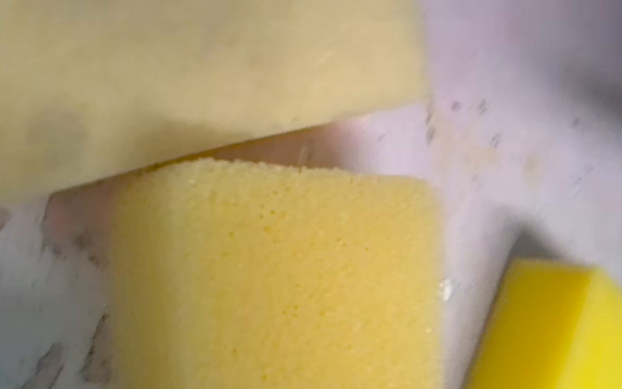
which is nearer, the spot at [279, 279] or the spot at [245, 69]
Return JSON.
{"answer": "spot at [279, 279]"}
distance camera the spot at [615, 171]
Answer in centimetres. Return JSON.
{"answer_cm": 21.9}
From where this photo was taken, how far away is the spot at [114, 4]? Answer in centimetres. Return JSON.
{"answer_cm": 10.9}
